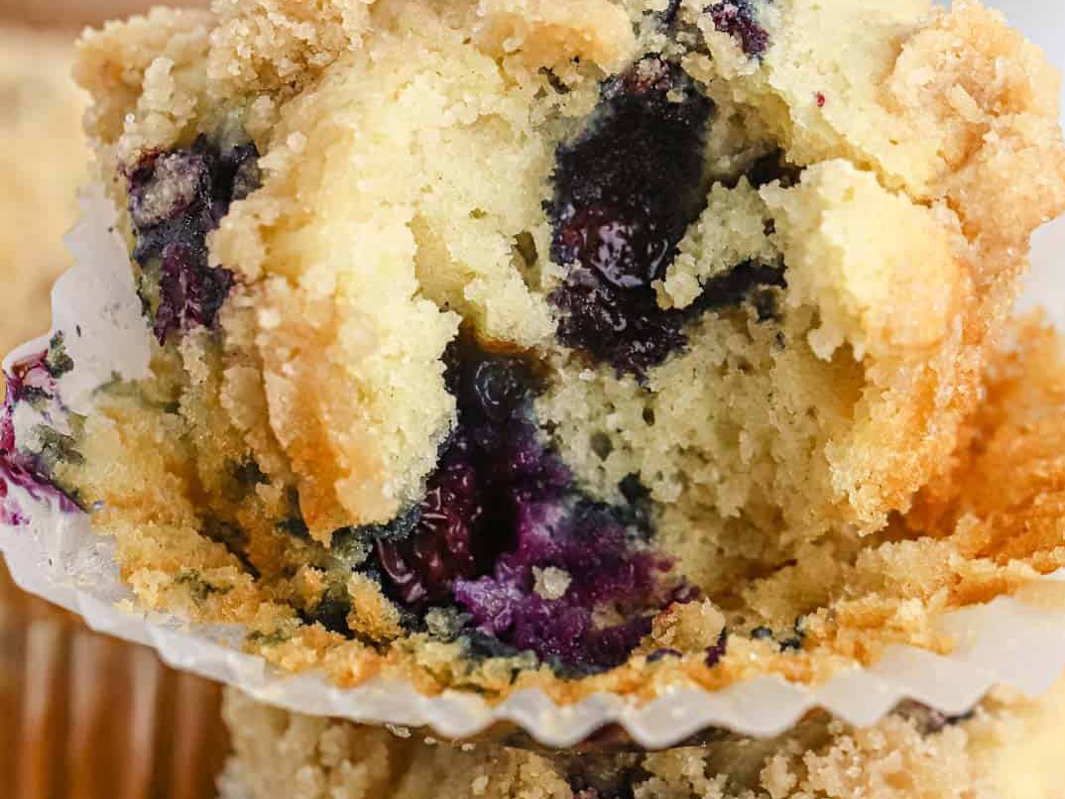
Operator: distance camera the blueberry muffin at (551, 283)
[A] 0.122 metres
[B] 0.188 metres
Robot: [B] 0.188 metres
